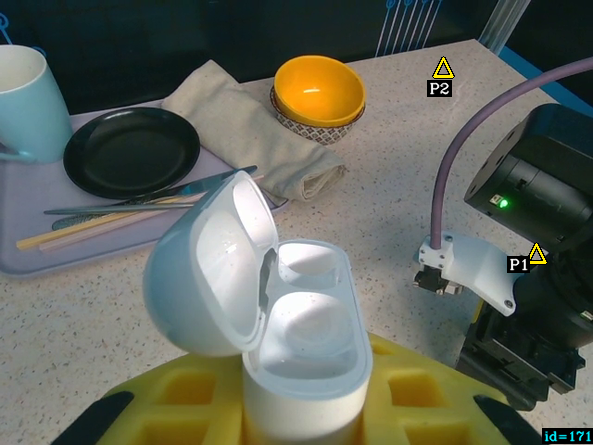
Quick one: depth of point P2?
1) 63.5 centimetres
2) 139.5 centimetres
1)
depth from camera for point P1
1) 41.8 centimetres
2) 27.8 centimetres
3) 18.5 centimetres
1)
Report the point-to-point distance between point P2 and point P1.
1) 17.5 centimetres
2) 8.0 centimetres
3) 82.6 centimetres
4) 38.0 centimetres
4)
